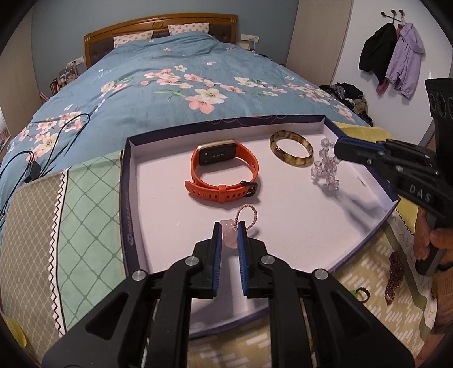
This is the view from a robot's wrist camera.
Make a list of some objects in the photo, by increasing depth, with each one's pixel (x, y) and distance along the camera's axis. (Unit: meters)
white shallow box: [309, 226], 0.151 m
orange smartwatch: [216, 151], 0.175 m
brown bangle: [289, 159], 0.200 m
blue floral duvet: [141, 86], 0.416 m

